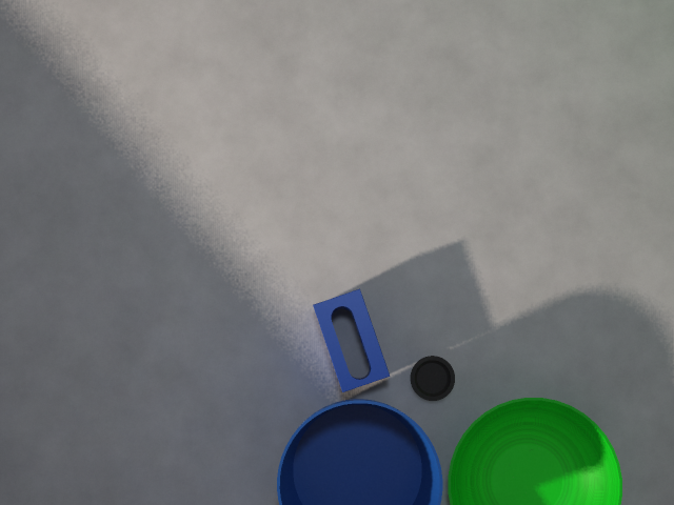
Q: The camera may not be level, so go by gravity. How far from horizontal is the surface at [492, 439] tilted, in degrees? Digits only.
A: 35
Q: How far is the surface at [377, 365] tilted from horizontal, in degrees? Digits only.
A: 0
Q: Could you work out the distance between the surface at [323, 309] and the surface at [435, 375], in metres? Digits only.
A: 0.156
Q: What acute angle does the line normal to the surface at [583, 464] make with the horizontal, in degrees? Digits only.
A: 53
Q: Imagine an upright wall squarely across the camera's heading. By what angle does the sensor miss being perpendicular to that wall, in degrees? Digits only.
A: 6
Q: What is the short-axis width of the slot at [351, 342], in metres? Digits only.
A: 0.024
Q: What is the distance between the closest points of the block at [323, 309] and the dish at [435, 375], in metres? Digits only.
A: 0.025
